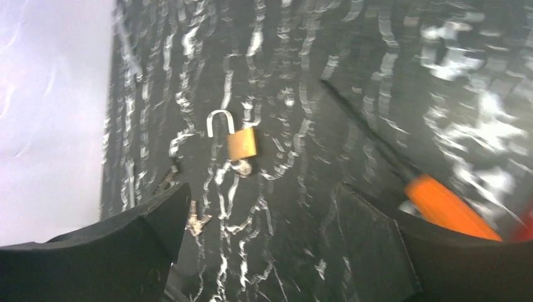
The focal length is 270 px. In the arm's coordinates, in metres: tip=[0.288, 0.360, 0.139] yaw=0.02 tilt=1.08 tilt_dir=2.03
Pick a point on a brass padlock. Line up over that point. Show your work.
Brass padlock: at (241, 139)
Going straight down, the gripper lands at: (341, 178)
Gap right in the picture: about -0.109 m
Gap up in the picture: about 0.040 m
Picture right, in the arm's axes = (cos(yaw), sin(yaw)) = (cos(0.02), sin(0.02)) = (1.000, 0.020)
Picture up, in the arm's axes = (-sin(yaw), cos(yaw)) = (-0.020, 1.000)
Move = gap right * picture right + gap up * picture up = -0.109 * (1.000, 0.020) + 0.040 * (-0.020, 1.000) = (-0.110, 0.038) m
Goal = tip + move = (0.288, 0.360) + (-0.110, 0.038) = (0.178, 0.398) m
Distance to move = sqrt((-0.110)^2 + 0.038^2) = 0.116 m
Lined up already (within 0.02 m)? 0.116 >= 0.02, so no
